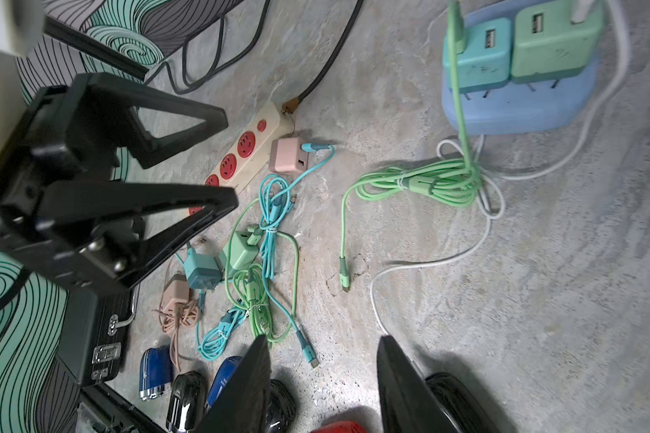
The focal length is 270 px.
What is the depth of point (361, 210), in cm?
29.9
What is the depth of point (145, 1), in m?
0.580
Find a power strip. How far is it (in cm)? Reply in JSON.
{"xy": [270, 125], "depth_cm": 36.7}
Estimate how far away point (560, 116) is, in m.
0.201
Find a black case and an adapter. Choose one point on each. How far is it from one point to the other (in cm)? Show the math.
Black case: at (91, 351), depth ≈ 49.5 cm
Adapter: at (554, 43), depth ≈ 16.4 cm
Difference across the image ≈ 66.2 cm
Depth difference = 49.5 - 16.4 = 33.1 cm
Distance = √(difference across the image² + depth difference²) = √(66.2² + 33.1²) = 74.0 cm
